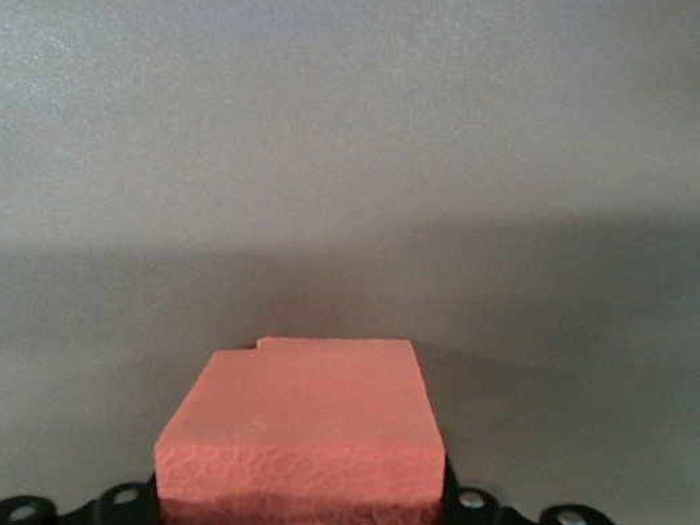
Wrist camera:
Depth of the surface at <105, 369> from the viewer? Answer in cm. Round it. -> 16 centimeters.
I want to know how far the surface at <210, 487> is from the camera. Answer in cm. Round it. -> 11 centimeters.
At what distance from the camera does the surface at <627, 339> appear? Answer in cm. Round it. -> 17 centimeters.
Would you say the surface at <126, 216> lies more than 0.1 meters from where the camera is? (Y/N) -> Y.
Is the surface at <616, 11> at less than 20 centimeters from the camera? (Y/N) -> Y.
